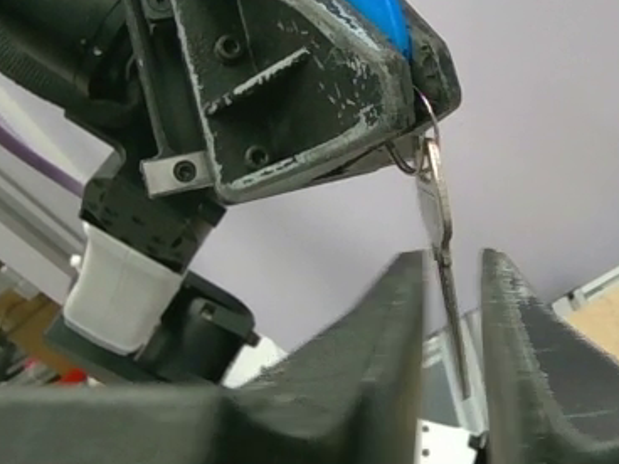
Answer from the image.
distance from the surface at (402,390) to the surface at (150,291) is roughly 35.9 centimeters
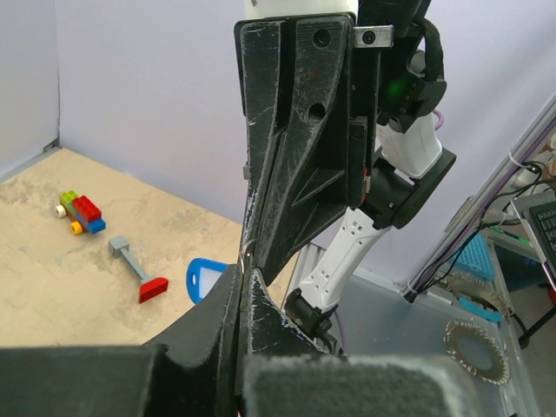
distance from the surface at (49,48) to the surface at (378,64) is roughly 93.6 centimeters
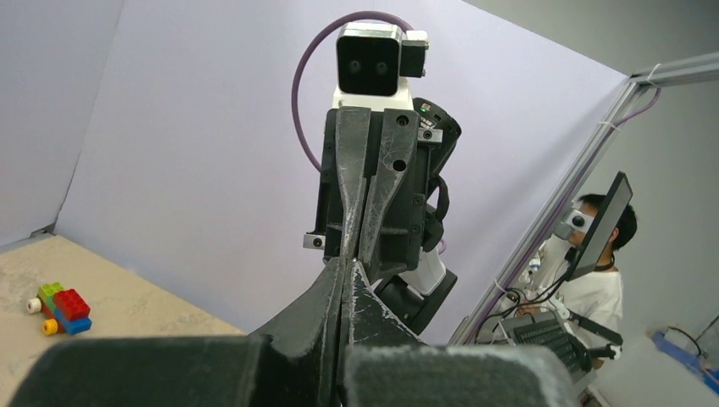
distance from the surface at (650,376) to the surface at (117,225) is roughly 312.9 centimeters
